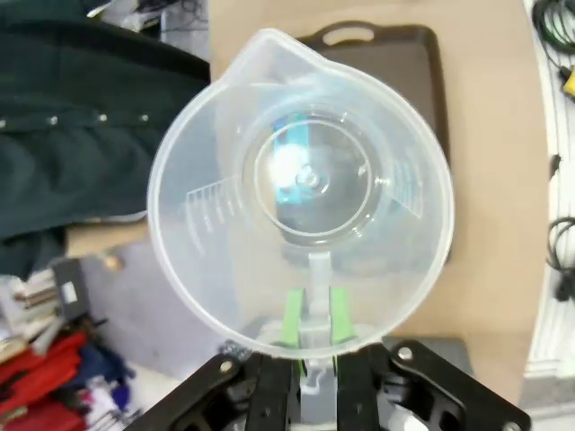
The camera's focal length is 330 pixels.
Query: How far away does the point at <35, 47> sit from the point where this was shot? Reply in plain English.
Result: The point at <35, 47> has a depth from the camera of 13.8 inches.
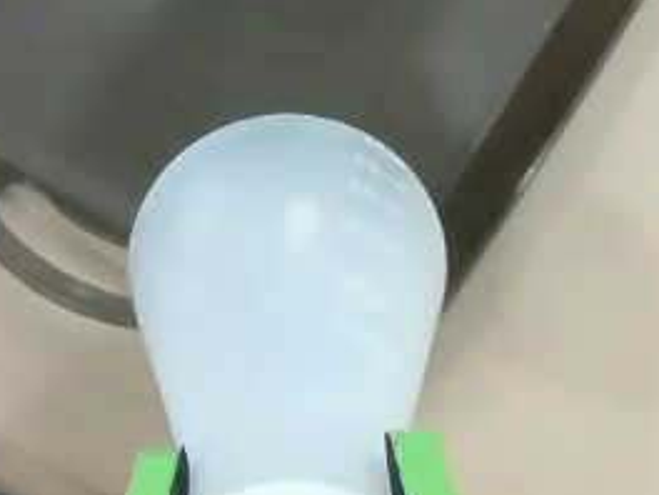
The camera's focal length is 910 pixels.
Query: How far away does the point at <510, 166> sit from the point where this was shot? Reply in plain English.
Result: The point at <510, 166> has a depth from the camera of 14.4 inches.
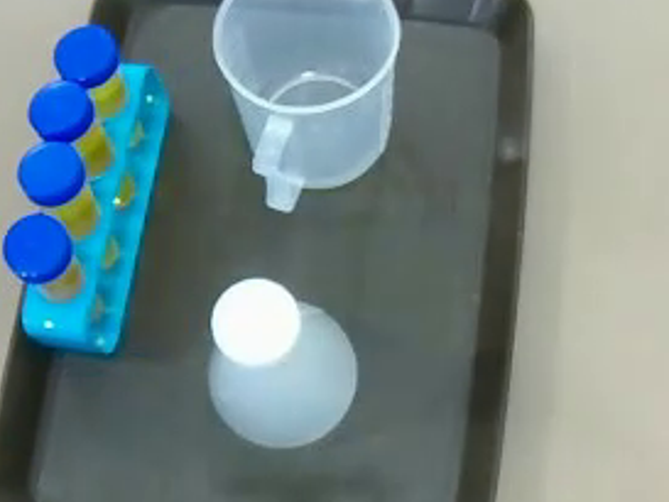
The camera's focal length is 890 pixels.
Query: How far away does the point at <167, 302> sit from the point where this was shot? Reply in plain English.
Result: The point at <167, 302> has a depth from the camera of 20.8 inches.
